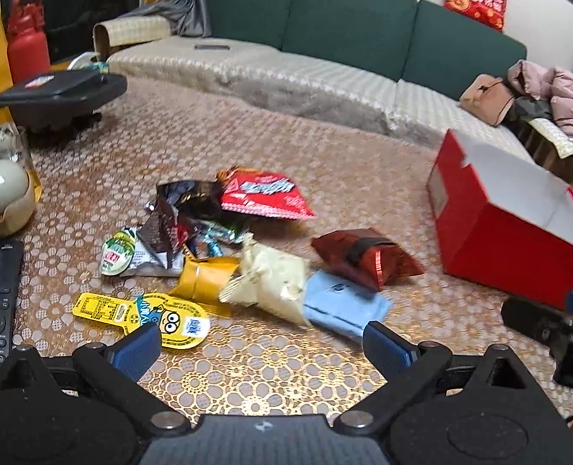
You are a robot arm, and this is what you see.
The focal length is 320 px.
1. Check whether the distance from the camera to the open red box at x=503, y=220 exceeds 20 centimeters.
Yep.
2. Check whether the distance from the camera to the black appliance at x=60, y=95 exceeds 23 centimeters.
Yep.
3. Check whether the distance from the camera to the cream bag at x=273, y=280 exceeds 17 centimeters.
Yep.
